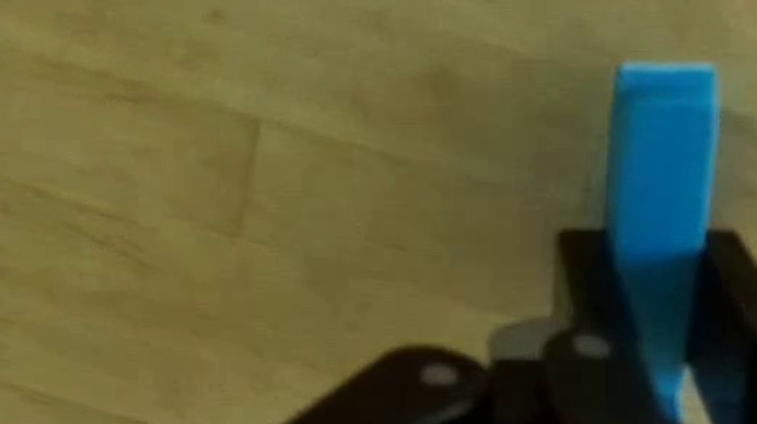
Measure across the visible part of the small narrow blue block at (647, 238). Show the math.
Real size ≈ 1.4 cm
Edge pixels: (605, 235), (705, 243)
Size in the image = sqrt((705 - 605)^2 + (243 - 235)^2) = 100 px
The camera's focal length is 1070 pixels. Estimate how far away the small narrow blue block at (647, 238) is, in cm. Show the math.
Distance = focal length * real size / size in the image = 1070 * 1.4 / 100 = 15.0 cm
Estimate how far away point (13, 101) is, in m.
0.184
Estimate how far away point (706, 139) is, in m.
0.149
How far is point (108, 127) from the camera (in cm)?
18.4
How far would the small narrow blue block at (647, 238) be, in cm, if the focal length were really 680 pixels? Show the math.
Distance = focal length * real size / size in the image = 680 * 1.4 / 100 = 9.5 cm
